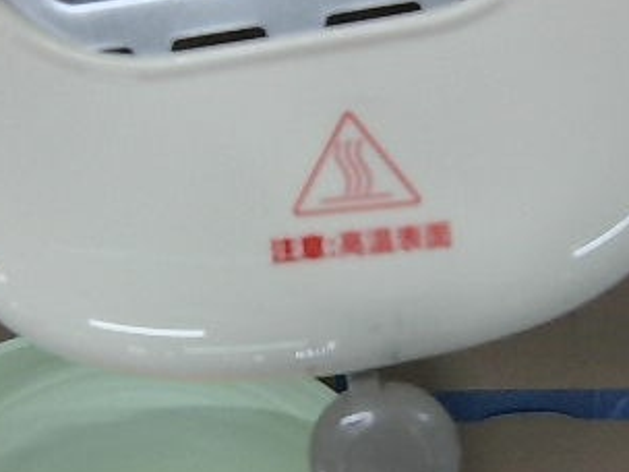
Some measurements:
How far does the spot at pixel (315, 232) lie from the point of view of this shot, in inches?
Around 5 inches.

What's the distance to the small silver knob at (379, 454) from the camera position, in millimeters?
That's 153 millimeters.

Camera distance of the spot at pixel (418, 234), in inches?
5 inches.

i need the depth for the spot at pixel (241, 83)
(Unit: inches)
Approximately 5 inches.

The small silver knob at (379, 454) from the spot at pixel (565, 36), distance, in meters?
Around 0.07 meters.

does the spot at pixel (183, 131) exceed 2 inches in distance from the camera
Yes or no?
yes

